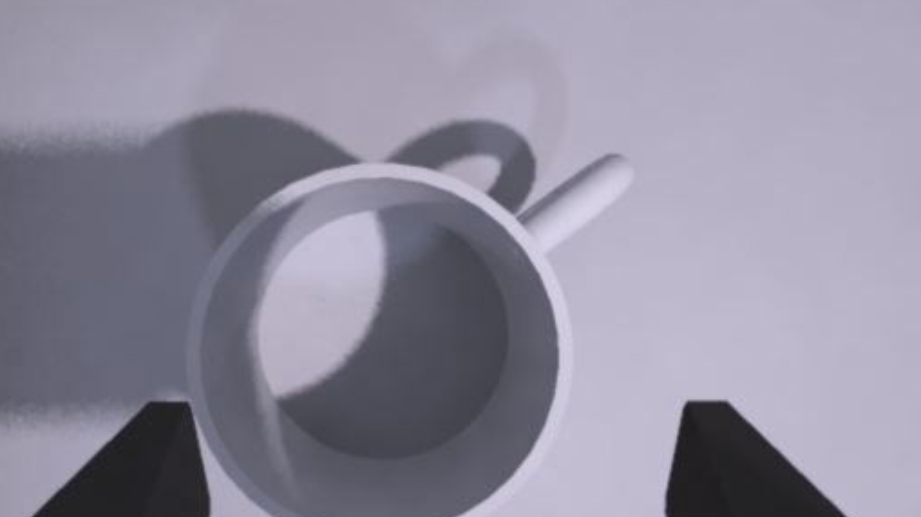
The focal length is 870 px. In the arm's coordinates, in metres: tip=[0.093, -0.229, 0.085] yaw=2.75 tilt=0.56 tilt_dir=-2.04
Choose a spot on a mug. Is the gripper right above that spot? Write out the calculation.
Mug: at (388, 349)
Going straight down, the gripper lands at: (408, 349)
Gap right in the picture ≈ -0.005 m
Gap up in the picture ≈ 0.000 m
Picture right, in the arm's axes = (cos(yaw), sin(yaw)) = (cos(2.75), sin(2.75)) = (-0.924, 0.382)
Picture up, in the arm's axes = (-sin(yaw), cos(yaw)) = (-0.382, -0.924)
Move = gap right · picture right + gap up · picture up = -0.005 · (-0.924, 0.382) + 0.000 · (-0.382, -0.924) = (0.005, -0.002) m
Goal = tip + move = (0.093, -0.229) + (0.005, -0.002) = (0.098, -0.231) m
Length of the move = √(0.005² + (-0.002)²) = 0.005 m
Lined up (within 0.02 m)? 0.005 < 0.02, so yes
